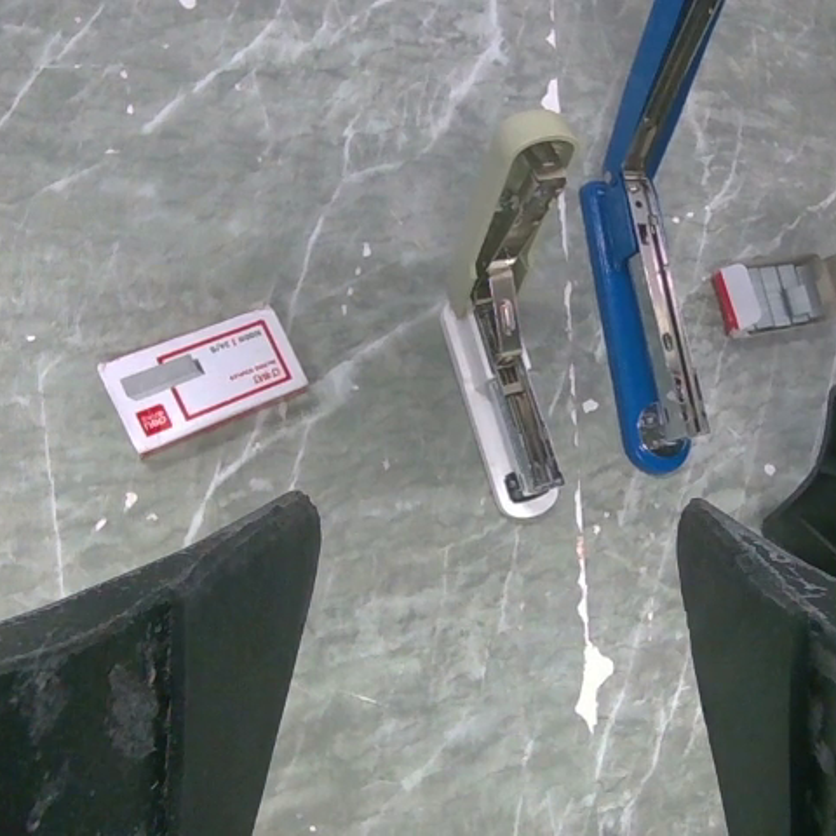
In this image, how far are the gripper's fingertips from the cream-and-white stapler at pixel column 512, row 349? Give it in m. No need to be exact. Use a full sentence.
The distance separating the cream-and-white stapler at pixel column 512, row 349 from the fingertips is 0.18 m.
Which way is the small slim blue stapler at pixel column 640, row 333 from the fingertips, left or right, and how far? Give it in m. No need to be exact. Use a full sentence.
Centering the tool tip on the small slim blue stapler at pixel column 640, row 333 calls for a sideways translation of 0.06 m right.
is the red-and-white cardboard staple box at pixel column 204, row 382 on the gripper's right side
no
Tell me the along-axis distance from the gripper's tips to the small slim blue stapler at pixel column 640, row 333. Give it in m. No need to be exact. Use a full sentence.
Looking down the gripper's axis, the fingertips are behind the small slim blue stapler at pixel column 640, row 333 by 0.19 m.
